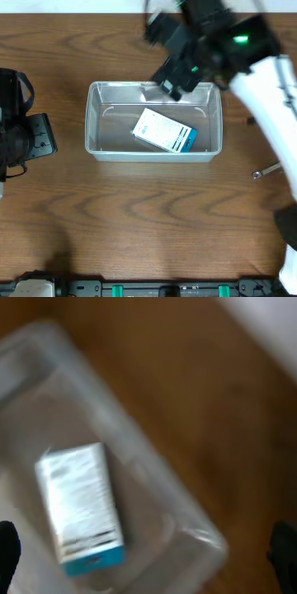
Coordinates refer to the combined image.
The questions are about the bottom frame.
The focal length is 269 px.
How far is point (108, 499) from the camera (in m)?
0.337
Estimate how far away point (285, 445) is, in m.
0.402
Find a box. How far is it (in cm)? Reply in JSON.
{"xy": [80, 506], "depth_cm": 33.1}
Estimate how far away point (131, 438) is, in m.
0.377
